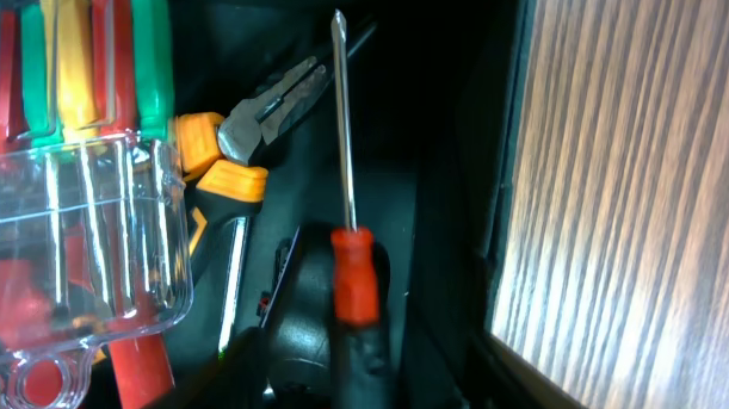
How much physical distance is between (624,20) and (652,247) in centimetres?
10.8

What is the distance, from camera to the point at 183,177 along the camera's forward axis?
0.416 feet

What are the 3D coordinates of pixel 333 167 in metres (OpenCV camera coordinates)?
(-0.013, -0.016, 0.164)

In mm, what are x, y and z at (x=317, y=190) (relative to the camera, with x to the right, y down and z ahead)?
(-20, -6, 166)

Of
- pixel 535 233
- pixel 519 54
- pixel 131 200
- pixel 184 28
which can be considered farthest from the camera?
pixel 535 233

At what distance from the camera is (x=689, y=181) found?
0.185m

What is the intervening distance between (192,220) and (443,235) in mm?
84

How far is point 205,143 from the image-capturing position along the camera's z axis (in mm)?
128

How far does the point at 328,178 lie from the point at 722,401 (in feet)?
0.821

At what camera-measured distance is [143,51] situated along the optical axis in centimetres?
12.0

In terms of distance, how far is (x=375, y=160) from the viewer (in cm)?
16.5

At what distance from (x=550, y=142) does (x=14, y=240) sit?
0.641 ft

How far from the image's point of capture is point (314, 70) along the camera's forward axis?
4.91 inches

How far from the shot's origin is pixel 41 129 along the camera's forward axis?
0.371 feet

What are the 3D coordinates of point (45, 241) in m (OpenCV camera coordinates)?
(-0.086, 0.010, 0.105)

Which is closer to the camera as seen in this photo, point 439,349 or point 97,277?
point 97,277

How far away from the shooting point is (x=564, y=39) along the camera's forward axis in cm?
16.7

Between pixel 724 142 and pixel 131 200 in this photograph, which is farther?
pixel 724 142

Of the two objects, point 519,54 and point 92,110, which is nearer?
point 519,54

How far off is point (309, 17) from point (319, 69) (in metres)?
0.042

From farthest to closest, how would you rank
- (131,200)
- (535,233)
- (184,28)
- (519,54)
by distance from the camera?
(535,233), (184,28), (131,200), (519,54)

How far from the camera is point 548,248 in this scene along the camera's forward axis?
18.3cm

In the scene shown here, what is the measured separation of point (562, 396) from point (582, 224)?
0.471 feet
